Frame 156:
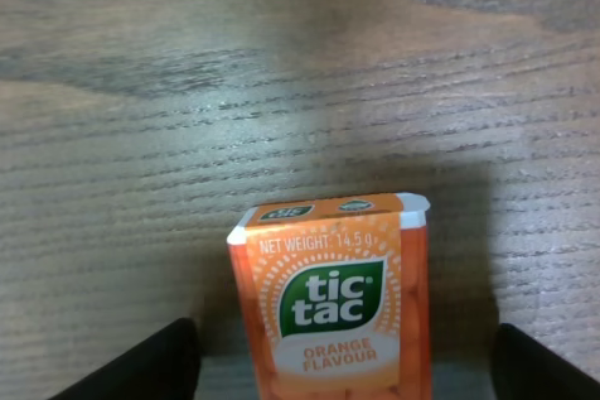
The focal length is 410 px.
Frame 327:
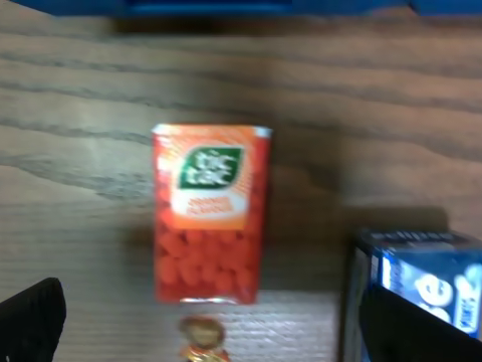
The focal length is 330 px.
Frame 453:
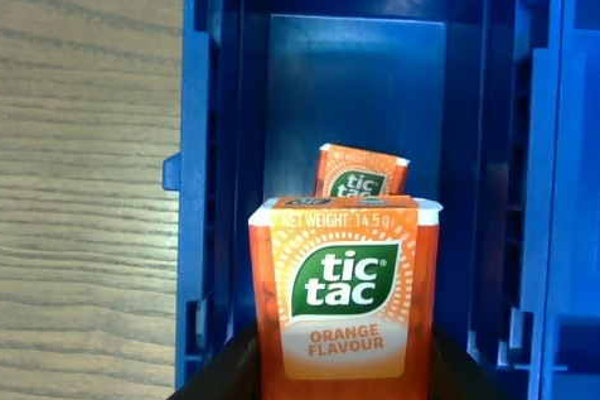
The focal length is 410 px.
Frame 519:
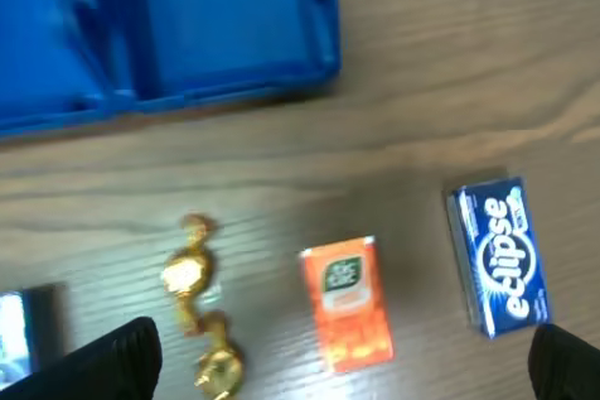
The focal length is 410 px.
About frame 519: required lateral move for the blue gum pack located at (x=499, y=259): Right.
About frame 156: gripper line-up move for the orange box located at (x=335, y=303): Left 0.0 inches, then up 0.8 inches.
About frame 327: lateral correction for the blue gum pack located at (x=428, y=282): Right.
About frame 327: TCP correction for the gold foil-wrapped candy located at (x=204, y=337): Left 0.1 inches, then down 1.6 inches.
